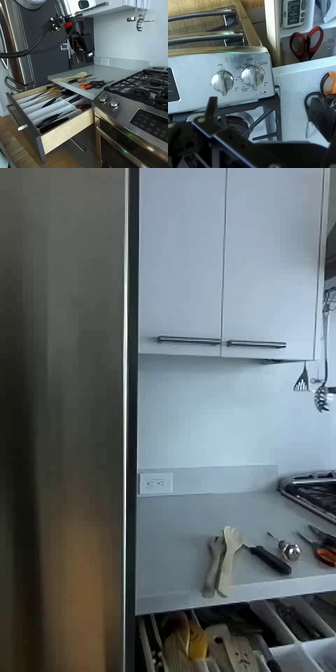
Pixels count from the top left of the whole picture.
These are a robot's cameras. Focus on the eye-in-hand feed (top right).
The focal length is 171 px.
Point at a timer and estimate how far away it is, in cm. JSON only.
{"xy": [293, 12], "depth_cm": 46.6}
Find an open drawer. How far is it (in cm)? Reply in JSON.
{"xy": [273, 30], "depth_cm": 44.2}
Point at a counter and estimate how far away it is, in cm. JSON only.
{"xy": [290, 88], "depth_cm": 44.1}
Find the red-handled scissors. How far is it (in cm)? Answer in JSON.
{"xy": [306, 45], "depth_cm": 49.4}
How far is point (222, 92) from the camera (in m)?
0.392
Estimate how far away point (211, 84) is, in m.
0.404
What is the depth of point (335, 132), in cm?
9.5
